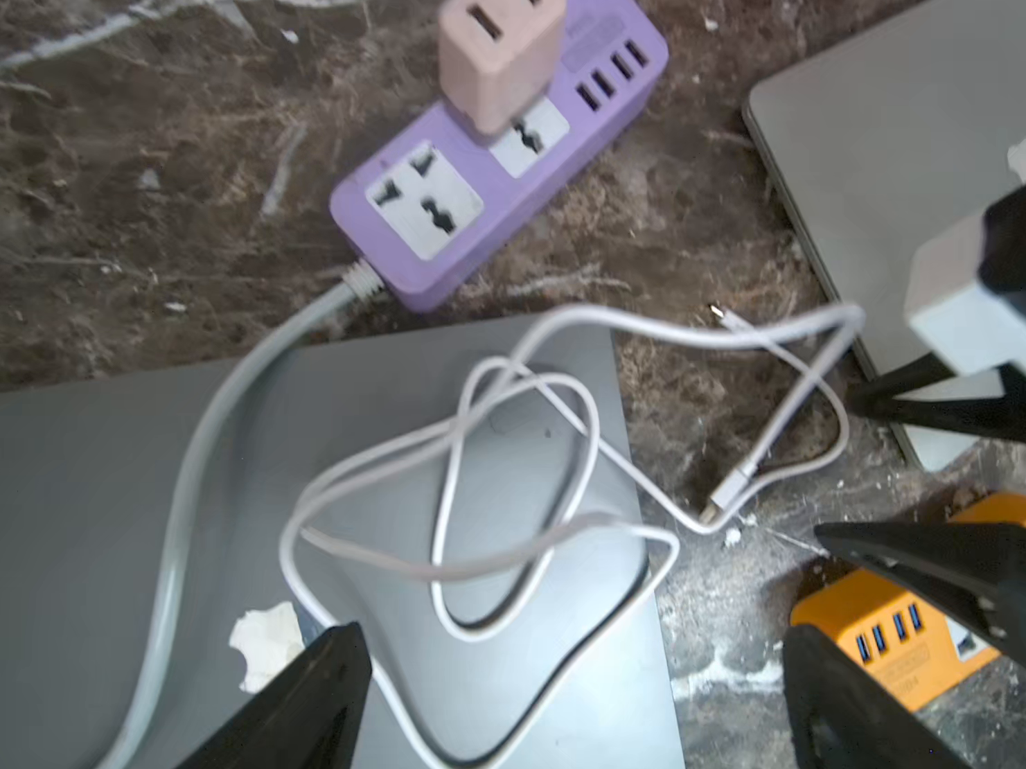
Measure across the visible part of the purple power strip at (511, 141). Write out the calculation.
Real span: about 15.8 cm
Edges: (369, 261), (651, 24)
Apparent span = sqrt((651 - 369)^2 + (261 - 24)^2) = 368 px
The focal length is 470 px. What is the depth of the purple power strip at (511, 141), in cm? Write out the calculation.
Depth = focal length * real span / apparent span = 470 * 15.8 / 368 = 20.2 cm
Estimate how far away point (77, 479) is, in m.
0.168
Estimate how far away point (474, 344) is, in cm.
20.1
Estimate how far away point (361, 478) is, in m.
0.188
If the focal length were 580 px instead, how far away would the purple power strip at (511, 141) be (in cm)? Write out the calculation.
Depth = focal length * real span / apparent span = 580 * 15.8 / 368 = 24.9 cm
